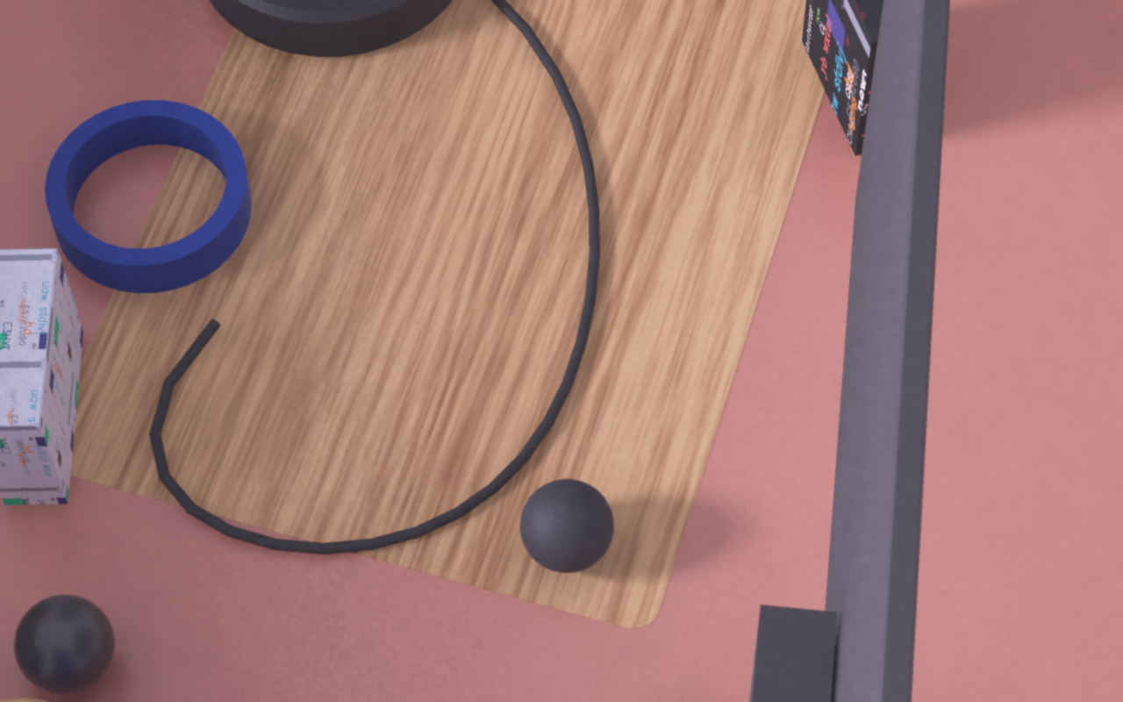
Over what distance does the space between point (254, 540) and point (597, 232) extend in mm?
223

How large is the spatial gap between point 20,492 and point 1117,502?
19.26 inches

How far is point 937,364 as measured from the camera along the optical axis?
1263 mm

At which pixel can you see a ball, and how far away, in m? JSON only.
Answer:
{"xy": [64, 644], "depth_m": 1.150}

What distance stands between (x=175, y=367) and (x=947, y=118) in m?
0.392

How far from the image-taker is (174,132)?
1321 millimetres

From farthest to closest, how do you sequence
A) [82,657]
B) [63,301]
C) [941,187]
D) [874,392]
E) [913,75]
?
[941,187] > [63,301] > [82,657] > [874,392] > [913,75]

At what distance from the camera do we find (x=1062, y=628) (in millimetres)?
1194

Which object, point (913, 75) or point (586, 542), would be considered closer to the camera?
point (913, 75)

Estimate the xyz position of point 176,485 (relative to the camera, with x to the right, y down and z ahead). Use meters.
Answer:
(-0.172, 0.060, 1.229)

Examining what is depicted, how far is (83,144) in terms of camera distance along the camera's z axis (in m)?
1.303

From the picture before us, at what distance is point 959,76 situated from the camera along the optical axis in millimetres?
1348

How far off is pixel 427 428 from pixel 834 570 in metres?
0.311

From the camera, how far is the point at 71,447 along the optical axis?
4.071ft

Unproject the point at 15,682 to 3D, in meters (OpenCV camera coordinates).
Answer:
(-0.236, 0.143, 1.186)

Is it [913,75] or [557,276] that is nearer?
[913,75]

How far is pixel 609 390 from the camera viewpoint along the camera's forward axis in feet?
4.127

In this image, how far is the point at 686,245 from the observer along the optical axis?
1.298 m
